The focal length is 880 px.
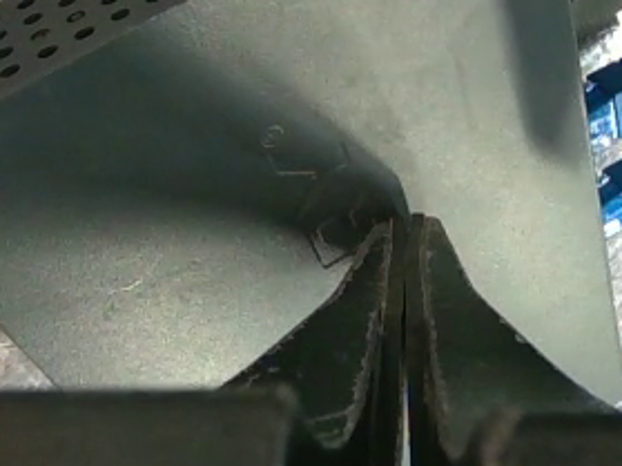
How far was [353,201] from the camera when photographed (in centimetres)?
14.2

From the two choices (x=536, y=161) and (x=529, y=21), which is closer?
(x=529, y=21)

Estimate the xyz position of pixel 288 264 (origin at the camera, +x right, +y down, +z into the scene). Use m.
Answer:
(-0.003, 0.005, 0.144)

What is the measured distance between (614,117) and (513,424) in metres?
0.150

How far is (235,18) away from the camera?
114 millimetres

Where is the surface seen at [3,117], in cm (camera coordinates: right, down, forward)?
(-3.7, -1.4, 10.9)

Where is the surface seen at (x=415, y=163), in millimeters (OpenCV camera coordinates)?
(17, -11, 143)

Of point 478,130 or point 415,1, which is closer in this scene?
point 415,1

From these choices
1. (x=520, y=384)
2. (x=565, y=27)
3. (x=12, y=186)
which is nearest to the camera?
(x=520, y=384)

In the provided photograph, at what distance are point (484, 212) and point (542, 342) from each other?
0.151ft

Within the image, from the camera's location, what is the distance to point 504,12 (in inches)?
5.17

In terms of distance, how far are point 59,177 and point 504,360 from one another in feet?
0.207

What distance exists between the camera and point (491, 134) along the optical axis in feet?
0.479

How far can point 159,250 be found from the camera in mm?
131

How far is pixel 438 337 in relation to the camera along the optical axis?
0.309 feet

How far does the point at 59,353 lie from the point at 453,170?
0.068 m

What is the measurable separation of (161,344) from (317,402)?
0.229 feet

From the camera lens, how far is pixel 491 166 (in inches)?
5.93

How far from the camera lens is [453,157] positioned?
5.73 inches

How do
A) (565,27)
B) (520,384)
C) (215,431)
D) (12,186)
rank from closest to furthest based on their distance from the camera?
(215,431)
(520,384)
(12,186)
(565,27)

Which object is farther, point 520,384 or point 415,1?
point 415,1

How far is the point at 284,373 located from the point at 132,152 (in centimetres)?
4.7

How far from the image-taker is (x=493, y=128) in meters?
0.145
